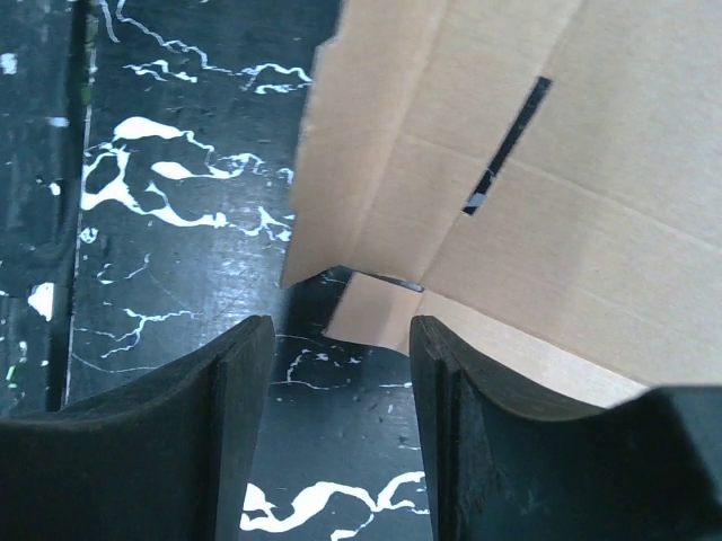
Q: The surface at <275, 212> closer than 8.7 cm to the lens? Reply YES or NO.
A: NO
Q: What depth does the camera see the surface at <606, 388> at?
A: 18.4 cm
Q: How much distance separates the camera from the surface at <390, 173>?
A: 16.8 cm
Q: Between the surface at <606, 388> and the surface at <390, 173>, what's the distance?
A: 12.6 cm
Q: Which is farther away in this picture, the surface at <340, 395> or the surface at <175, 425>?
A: the surface at <340, 395>
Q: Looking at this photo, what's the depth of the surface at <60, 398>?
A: 18.3 cm
